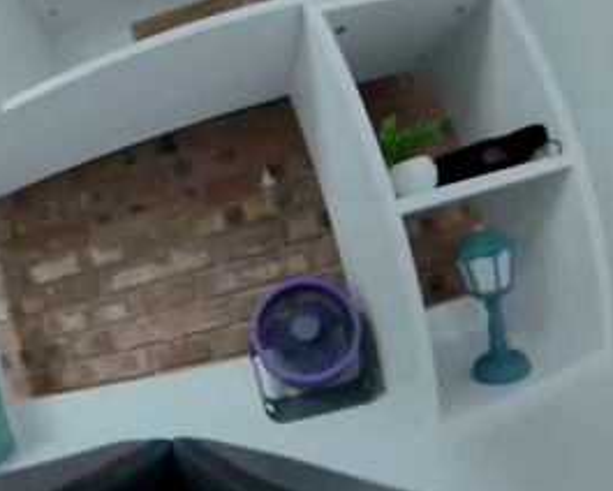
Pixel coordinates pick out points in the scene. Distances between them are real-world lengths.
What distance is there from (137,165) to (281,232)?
31.5 centimetres

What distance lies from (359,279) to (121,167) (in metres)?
0.494

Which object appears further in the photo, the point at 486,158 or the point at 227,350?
the point at 227,350

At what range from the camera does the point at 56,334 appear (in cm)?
57.5

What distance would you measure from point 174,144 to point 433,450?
64.3 cm

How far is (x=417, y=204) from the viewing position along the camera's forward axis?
385mm

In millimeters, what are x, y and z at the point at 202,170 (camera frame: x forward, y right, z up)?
(654, -195, 149)

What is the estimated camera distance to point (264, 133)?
2.234 feet

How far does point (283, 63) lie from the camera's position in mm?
500

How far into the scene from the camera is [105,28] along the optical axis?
1.838 ft

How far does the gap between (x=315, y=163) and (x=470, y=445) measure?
44.5 centimetres

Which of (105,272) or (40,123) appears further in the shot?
(105,272)

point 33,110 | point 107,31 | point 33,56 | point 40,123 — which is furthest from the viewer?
point 107,31

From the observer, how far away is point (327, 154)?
0.513 m

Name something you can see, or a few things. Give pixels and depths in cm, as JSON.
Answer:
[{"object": "purple fan", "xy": [306, 343], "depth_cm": 48.7}]

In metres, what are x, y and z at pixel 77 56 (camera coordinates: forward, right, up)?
(0.545, -0.423, 0.393)

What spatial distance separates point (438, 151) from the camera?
677 mm

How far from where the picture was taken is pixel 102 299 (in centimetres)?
60.1
